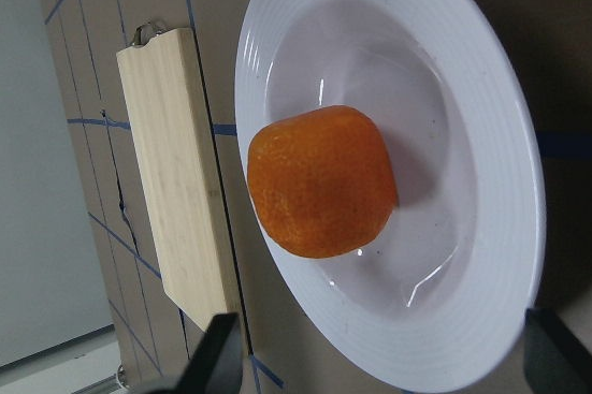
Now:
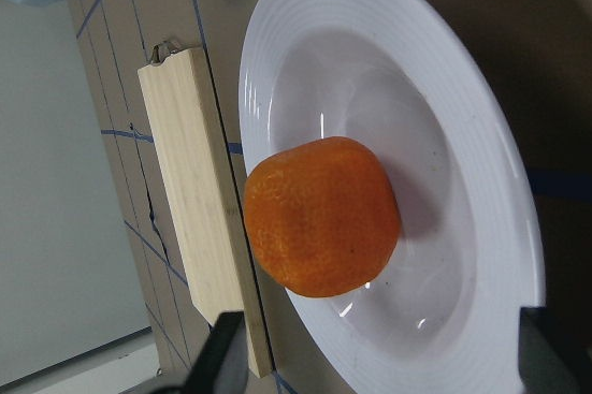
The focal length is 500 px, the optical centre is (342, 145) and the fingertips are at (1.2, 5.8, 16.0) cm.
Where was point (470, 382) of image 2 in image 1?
[465, 333]
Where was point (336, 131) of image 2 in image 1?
[336, 102]
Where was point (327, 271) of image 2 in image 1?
[329, 230]
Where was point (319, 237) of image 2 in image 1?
[324, 196]
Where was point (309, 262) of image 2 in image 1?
[313, 221]
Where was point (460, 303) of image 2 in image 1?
[455, 262]
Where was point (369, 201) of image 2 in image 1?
[371, 163]
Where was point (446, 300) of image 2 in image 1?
[440, 261]
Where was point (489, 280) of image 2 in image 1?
[489, 229]
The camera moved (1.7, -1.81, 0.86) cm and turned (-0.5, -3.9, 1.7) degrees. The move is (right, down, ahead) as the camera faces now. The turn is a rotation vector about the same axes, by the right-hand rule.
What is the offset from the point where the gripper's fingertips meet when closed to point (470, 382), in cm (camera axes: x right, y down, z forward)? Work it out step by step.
In image 1: (465, 333)
Lens distortion: small
Corrected for the turn = (465, 333) rotated by (0.5, 3.9, -1.7) degrees = (507, 327)
Shift in y = 327 − 382 = -55 px
Pixels from centre = 327 − 145 = 182 px
Depth = (focal length × move down − pixels from centre × move ahead) ÷ shift = (500 × (-1.81) − 182 × 0.86) ÷ (-55) = (-905 − 156.52) ÷ (-55) = -1061.52 ÷ (-55) = 19.3 cm
Right of the camera = (x − centre x) × depth ÷ focal length = (470 − 342) × 19.3 ÷ 500 = 4.9 cm
Down from the camera = (y − centre y) × depth ÷ focal length = (382 − 145) × 19.3 ÷ 500 = 9.1 cm
From the fingertips = (right, down, depth) − fingertips = (4.9, 9.1, 19.3) − (1.2, 5.8, 16.0) = (3.7, 3.3, 3.3) cm
Between the fingers? no
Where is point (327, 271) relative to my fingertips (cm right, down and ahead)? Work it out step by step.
In image 1: (329, 230)
Lens distortion: small
Corrected for the turn = (329, 230) rotated by (0.5, 3.9, -1.7) degrees = (366, 225)
Shift in y = 225 − 271 = -46 px
Pixels from centre = 225 − 145 = 80 px
Depth = (focal length × move down − pixels from centre × move ahead) ÷ shift = (500 × (-1.81) − 80 × 0.86) ÷ (-46) = (-905 − 68.8) ÷ (-46) = -973.8 ÷ (-46) = 21.2 cm
Right of the camera = (x − centre x) × depth ÷ focal length = (327 − 342) × 21.2 ÷ 500 = -0.6 cm
Down from the camera = (y − centre y) × depth ÷ focal length = (271 − 145) × 21.2 ÷ 500 = 5.3 cm
From the fingertips = (right, down, depth) − fingertips = (-0.6, 5.3, 21.2) − (1.2, 5.8, 16.0) = (-1.8, -0.5, 5.2) cm
Between the fingers? no
